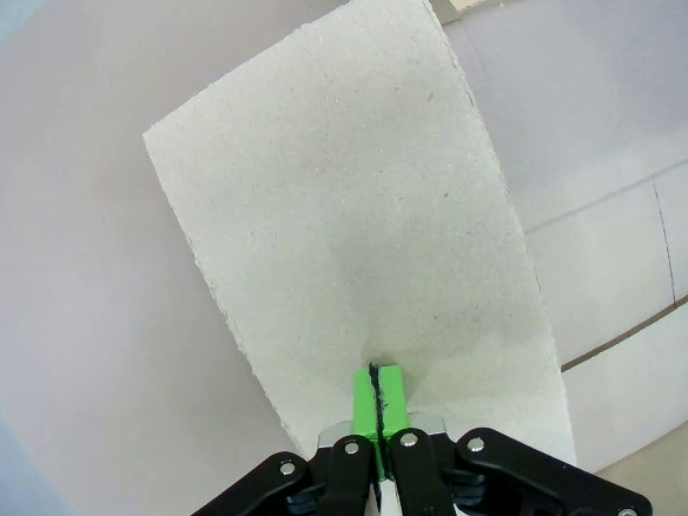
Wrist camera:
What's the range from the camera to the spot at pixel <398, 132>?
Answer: 126 mm.
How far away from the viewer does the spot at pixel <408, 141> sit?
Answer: 126 mm.
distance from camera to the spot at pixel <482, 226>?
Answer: 130 mm.
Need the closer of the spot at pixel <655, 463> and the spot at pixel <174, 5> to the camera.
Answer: The spot at pixel <174, 5>.
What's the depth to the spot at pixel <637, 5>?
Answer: 184 mm.
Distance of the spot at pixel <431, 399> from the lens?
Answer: 148 mm.
